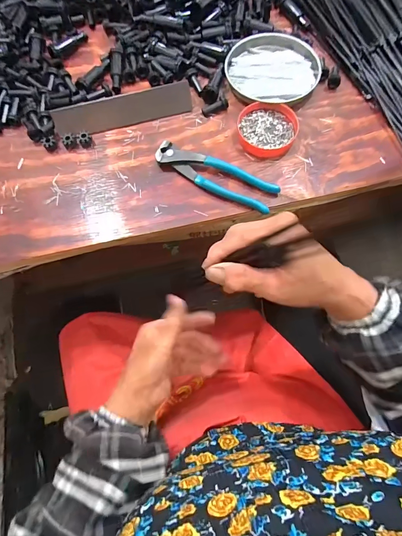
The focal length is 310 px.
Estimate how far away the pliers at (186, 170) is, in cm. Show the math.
Opposite edges: (160, 144), (277, 195)
True size parallel to the image plane ≈ 16.4 cm
Apparent size = √((277 − 160)² + (195 − 144)²) = 128 px
Depth = focal length × true size / apparent size = 310 × 16.4 / 128 = 39.7 cm
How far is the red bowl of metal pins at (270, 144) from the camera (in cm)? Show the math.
Opposite edges: (237, 130), (298, 130)
True size parallel to the image plane ≈ 8.2 cm
Apparent size = 298 − 237 = 61 px
Depth = focal length × true size / apparent size = 310 × 8.2 / 61 = 41.7 cm
